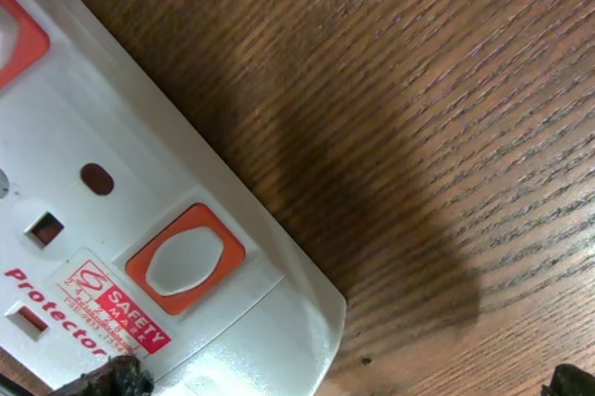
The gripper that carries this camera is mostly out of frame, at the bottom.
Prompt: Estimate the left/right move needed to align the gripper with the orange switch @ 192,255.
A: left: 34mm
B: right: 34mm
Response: A

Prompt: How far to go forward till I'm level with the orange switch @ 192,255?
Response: 9mm

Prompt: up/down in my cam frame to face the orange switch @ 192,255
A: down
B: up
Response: B

